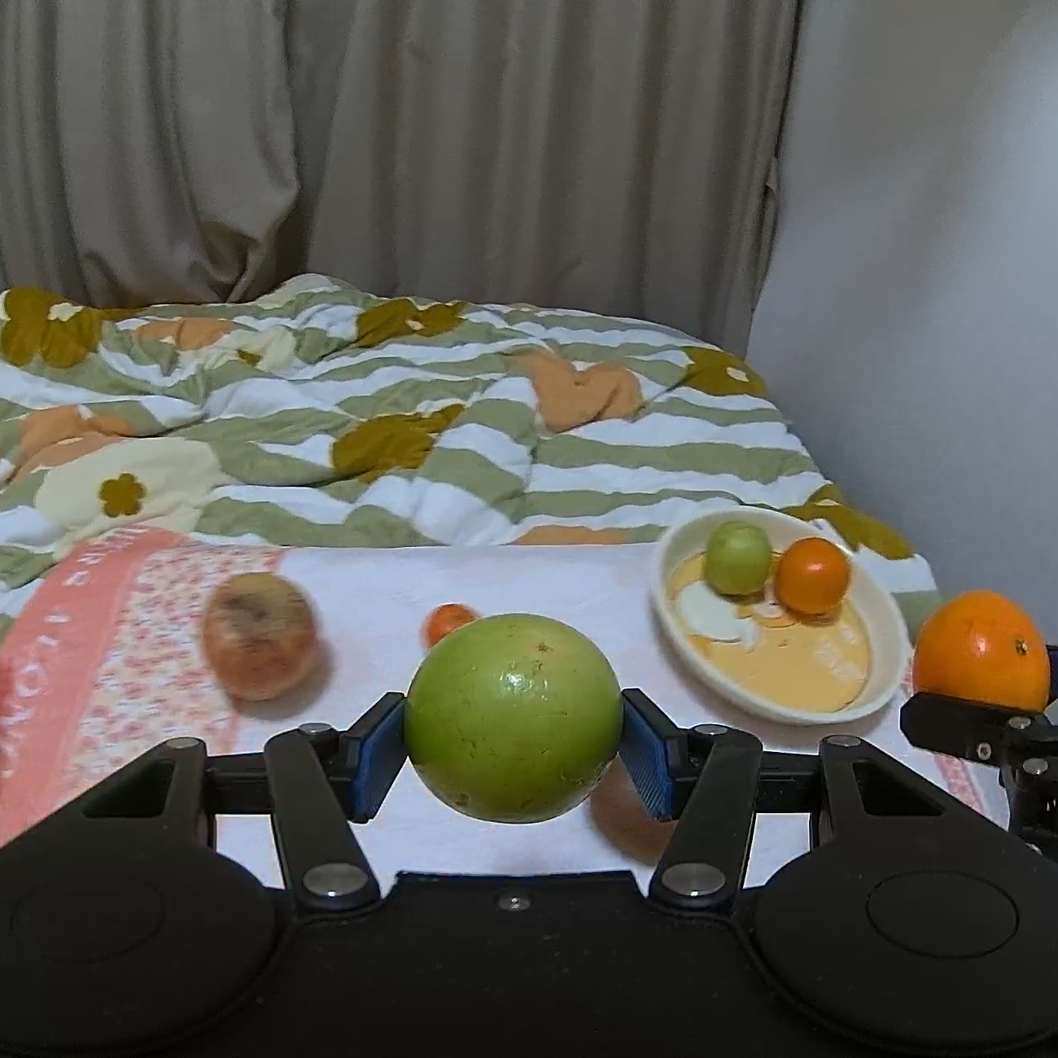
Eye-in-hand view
<question>Direction check: does moving the pink-bordered floral towel located at (69, 651) to the orange located at (981, 651) mean going left or right in the image? Answer in JSON.</question>
<answer>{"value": "right"}</answer>
<question>What depth direction, closer to the camera or farther from it, takes the pink-bordered floral towel located at (69, 651) to the orange located at (981, 651)? Answer in JSON.</question>
<answer>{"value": "closer"}</answer>
<question>In comparison to the pink-bordered floral towel located at (69, 651), how is the large green apple placed relative to the camera: farther or closer? Answer in JSON.</question>
<answer>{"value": "closer"}</answer>
<question>To place the large green apple at the pink-bordered floral towel located at (69, 651), which direction across the image would it travel, left or right? Answer in JSON.</question>
<answer>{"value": "left"}</answer>
<question>is a 100 millimeters opening between the fingers wide enough for the large green apple? Answer in JSON.</question>
<answer>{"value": true}</answer>
